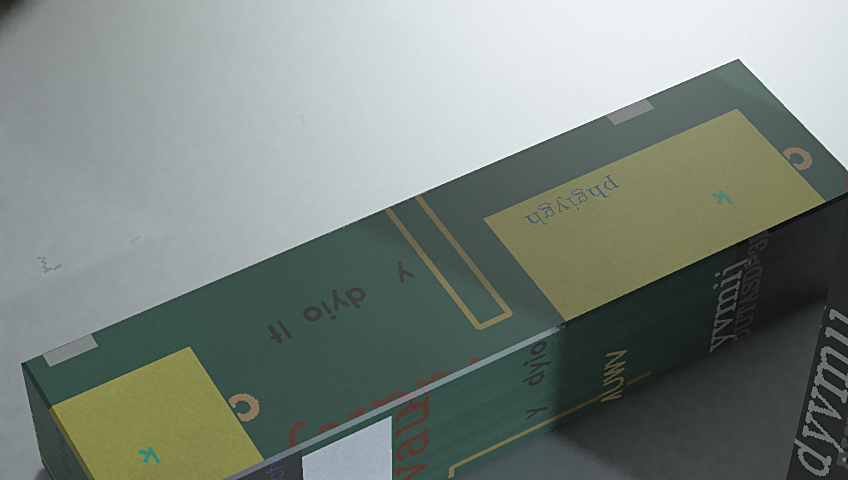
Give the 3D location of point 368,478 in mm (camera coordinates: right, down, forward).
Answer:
(-11, 48, 438)

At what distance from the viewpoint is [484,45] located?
0.54 metres

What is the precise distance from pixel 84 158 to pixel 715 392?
6.25 inches

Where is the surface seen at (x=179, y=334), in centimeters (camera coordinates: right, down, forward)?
(-4.9, 1.9, 43.6)

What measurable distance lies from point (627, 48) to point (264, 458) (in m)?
0.17

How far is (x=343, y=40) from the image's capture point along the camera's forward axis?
0.54 m

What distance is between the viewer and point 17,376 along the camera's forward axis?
47.3 centimetres

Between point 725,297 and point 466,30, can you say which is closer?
point 725,297

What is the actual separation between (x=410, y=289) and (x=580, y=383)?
0.04 meters

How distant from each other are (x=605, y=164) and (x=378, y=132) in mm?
74

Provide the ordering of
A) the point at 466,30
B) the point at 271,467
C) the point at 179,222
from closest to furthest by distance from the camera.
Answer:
the point at 271,467, the point at 179,222, the point at 466,30

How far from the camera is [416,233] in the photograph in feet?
1.49

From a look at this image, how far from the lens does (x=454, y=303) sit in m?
0.44

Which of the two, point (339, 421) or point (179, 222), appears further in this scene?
point (179, 222)

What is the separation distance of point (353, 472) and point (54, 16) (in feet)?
0.57

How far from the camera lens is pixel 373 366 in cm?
43.1

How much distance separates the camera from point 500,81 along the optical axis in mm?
534

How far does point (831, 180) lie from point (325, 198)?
0.12m

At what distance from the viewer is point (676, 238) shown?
0.45 meters

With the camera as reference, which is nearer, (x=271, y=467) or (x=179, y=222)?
(x=271, y=467)

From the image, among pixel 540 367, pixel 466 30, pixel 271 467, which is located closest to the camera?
pixel 271 467

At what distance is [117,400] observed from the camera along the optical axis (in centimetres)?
42.5

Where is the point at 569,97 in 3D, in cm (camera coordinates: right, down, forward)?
(3.5, -3.5, 53.0)
